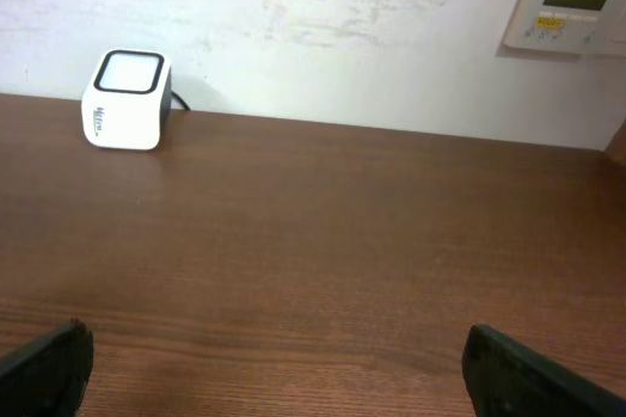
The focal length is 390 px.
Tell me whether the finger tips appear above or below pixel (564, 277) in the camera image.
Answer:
Below.
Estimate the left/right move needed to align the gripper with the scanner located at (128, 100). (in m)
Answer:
0.176 metres left.
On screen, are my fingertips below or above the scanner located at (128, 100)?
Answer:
Below.
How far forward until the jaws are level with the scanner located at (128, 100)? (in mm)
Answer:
Roughly 387 millimetres.
